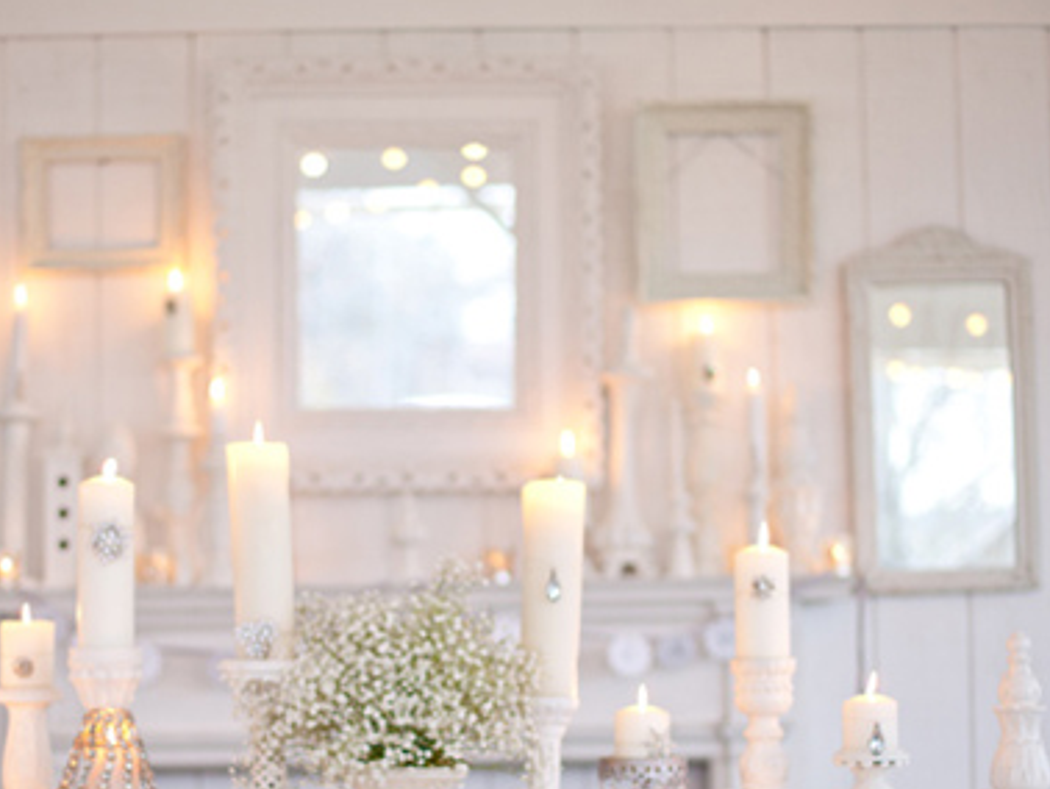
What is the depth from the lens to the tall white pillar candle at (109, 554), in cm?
216.2
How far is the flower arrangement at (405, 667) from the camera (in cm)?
201.6
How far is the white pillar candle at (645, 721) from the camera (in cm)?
230.7
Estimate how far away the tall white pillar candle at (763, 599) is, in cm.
231.6
